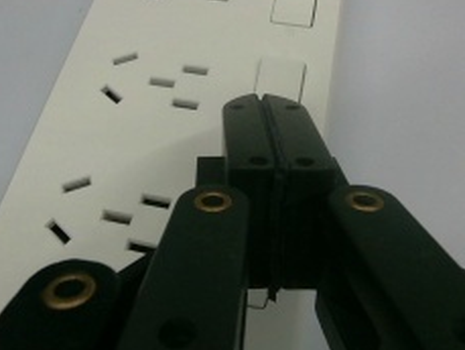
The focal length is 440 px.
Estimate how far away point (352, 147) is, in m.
0.150
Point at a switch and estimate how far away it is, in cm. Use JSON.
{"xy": [281, 78], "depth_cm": 13.8}
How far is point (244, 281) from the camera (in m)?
0.065
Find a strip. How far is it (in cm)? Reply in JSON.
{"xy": [135, 112], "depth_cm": 13.5}
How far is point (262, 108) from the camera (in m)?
0.113
